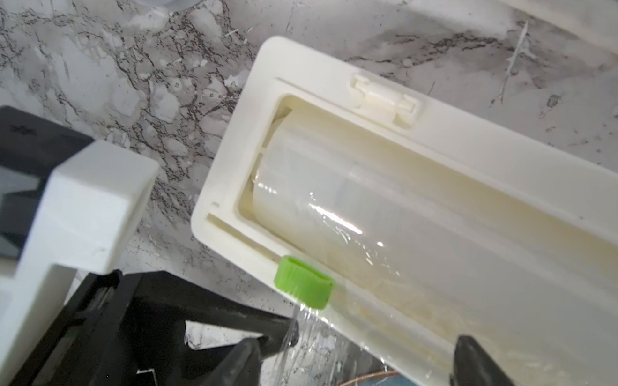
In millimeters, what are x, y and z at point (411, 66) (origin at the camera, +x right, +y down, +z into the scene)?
(64, -74, 187)

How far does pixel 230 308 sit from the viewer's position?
0.515 ft

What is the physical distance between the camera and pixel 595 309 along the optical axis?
0.299 feet

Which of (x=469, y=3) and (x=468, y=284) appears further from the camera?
(x=469, y=3)

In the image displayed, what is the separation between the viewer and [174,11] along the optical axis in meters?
0.259

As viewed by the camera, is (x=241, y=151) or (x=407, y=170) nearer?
(x=407, y=170)

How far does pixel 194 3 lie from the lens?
250 mm

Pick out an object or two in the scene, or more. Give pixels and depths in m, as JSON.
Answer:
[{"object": "dispenser box", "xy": [505, 172], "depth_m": 0.102}]

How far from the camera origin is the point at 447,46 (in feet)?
0.588

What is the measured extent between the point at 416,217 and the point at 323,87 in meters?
0.060

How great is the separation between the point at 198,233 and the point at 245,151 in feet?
0.136

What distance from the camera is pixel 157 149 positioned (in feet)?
0.856

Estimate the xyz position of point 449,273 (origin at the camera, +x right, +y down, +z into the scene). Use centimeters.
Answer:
(5.1, 2.7, 10.9)

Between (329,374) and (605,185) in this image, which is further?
(329,374)

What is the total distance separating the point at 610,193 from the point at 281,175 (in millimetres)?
116

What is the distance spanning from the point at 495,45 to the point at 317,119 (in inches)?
4.84

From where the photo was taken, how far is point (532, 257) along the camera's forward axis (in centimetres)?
9.8

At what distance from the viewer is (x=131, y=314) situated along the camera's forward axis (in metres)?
0.152
